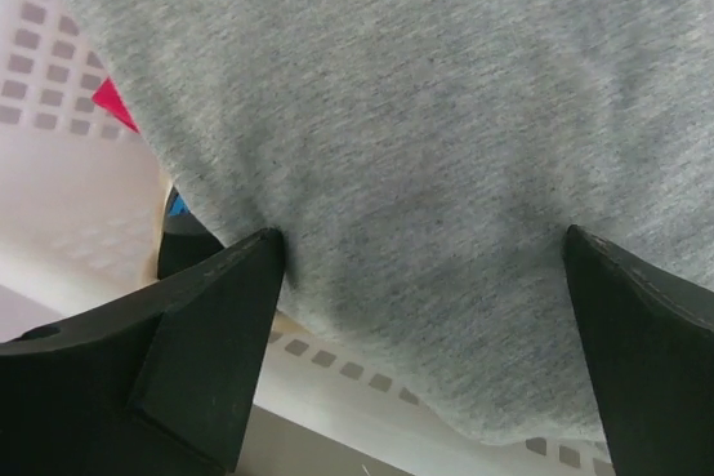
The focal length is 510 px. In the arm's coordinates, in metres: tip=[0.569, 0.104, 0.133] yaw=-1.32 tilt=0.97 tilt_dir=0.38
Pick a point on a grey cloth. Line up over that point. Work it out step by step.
Grey cloth: pixel (416, 67)
Where the gripper would land: (422, 239)
Error right in the image ≈ 0.000 m
Error up in the image ≈ 0.049 m
Image right, in the arm's axes = (cos(yaw), sin(yaw)) = (cos(-1.32), sin(-1.32)) = (0.248, -0.969)
Image up, in the arm's axes = (-sin(yaw), cos(yaw)) = (0.969, 0.248)
Move = error right · image right + error up · image up = 0.000 · (0.248, -0.969) + 0.049 · (0.969, 0.248) = (0.047, 0.012) m
Goal = tip + move = (0.569, 0.104) + (0.047, 0.012) = (0.616, 0.116) m
Distance to move = √(0.047² + 0.012²) = 0.049 m
Already lined up (within 0.02 m)? 0.049 ≥ 0.02, so no
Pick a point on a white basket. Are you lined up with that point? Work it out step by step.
White basket: pixel (79, 177)
Where the gripper would land: (422, 239)
Error right in the image ≈ -0.164 m
Error up in the image ≈ 0.025 m
Image right, in the arm's axes = (cos(yaw), sin(yaw)) = (cos(-1.32), sin(-1.32)) = (0.248, -0.969)
Image up, in the arm's axes = (-sin(yaw), cos(yaw)) = (0.969, 0.248)
Move = error right · image right + error up · image up = -0.164 · (0.248, -0.969) + 0.025 · (0.969, 0.248) = (-0.016, 0.165) m
Goal = tip + move = (0.569, 0.104) + (-0.016, 0.165) = (0.553, 0.269) m
Distance to move = √((-0.016)² + 0.165²) = 0.166 m
Lined up (within 0.02 m)? 0.166 ≥ 0.02, so no
